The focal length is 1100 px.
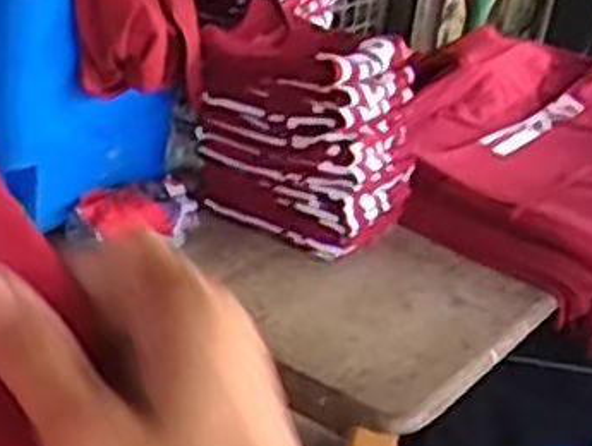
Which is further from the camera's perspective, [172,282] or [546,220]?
[546,220]

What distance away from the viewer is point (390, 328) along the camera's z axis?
1311 mm

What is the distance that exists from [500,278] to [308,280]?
0.254m

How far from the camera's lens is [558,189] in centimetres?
153.9

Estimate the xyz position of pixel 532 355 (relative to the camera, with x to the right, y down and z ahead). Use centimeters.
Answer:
(35.3, 19.9, 165.3)

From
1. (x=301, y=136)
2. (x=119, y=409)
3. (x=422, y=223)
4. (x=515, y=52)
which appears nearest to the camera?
(x=119, y=409)

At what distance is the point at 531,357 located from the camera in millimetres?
1656

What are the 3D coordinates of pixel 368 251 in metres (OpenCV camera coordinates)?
(0.097, 0.038, 1.480)

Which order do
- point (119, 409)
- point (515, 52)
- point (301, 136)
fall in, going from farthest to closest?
point (515, 52) → point (301, 136) → point (119, 409)

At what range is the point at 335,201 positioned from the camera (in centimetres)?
138.5

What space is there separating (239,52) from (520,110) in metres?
0.670

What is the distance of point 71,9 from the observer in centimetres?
123.2

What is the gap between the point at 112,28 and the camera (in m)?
1.240

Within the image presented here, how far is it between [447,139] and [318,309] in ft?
1.815

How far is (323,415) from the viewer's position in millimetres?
1150

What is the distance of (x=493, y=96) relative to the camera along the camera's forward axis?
6.084 ft

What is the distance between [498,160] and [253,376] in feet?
4.604

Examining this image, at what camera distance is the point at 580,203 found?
4.965ft

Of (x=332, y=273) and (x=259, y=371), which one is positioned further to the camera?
(x=332, y=273)

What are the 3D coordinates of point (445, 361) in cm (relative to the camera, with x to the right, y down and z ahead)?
(17.1, 15.8, 126.0)

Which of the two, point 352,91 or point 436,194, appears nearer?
point 352,91

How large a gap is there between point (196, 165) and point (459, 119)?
1.569 ft

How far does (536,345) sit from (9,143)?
832mm
